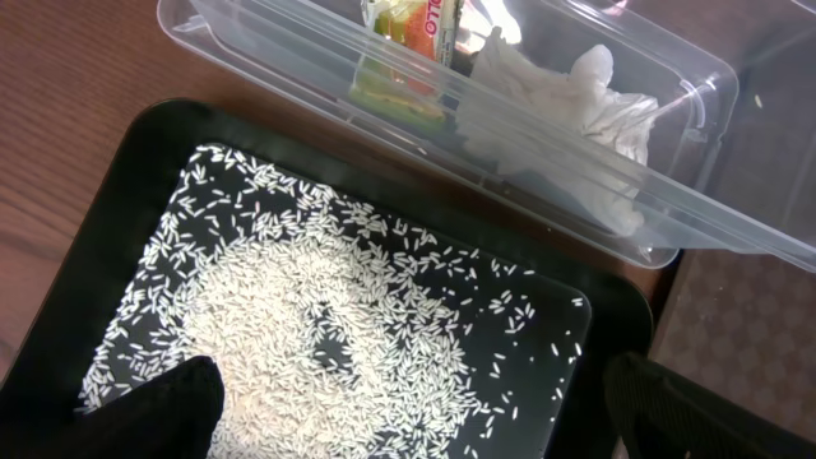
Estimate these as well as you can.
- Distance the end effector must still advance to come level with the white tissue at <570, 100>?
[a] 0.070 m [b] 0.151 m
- b
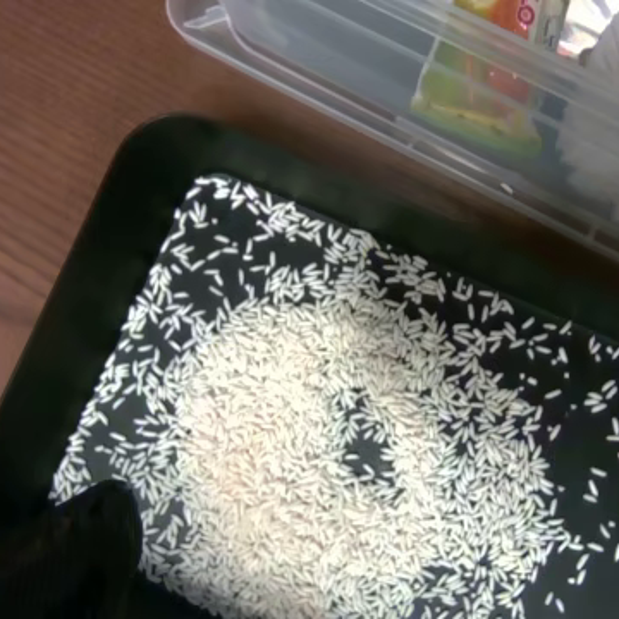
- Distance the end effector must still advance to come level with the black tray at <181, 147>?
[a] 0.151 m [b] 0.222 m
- a
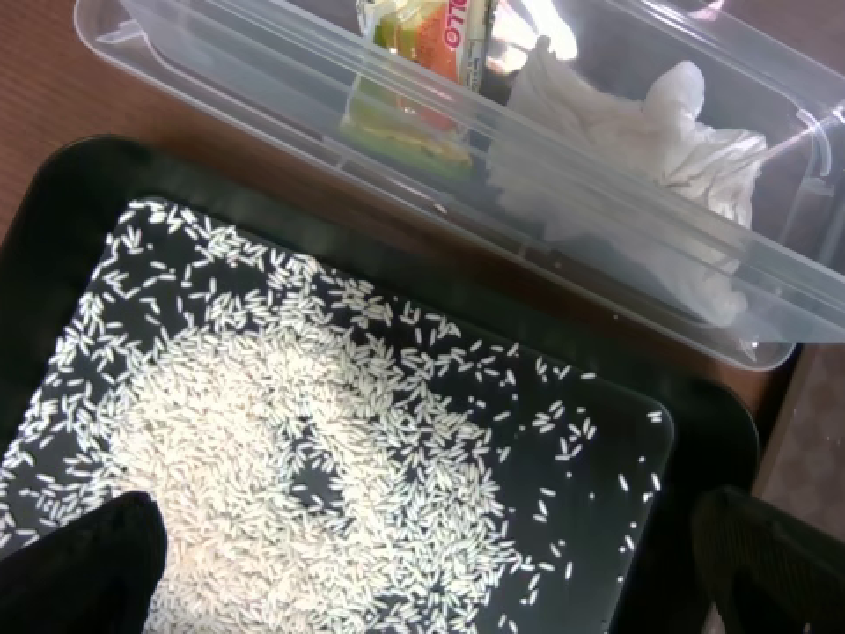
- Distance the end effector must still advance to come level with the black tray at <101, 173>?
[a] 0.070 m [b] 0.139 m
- b
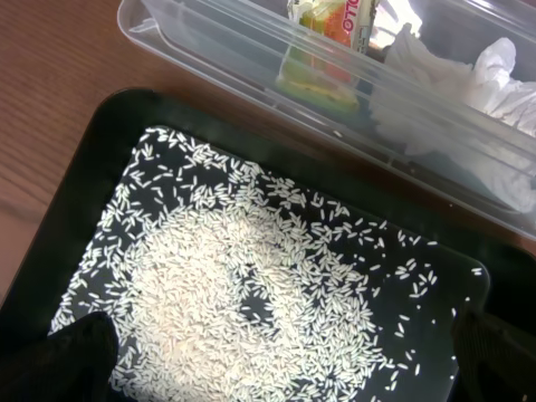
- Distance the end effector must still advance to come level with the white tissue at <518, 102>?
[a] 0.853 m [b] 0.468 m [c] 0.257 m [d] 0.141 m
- d
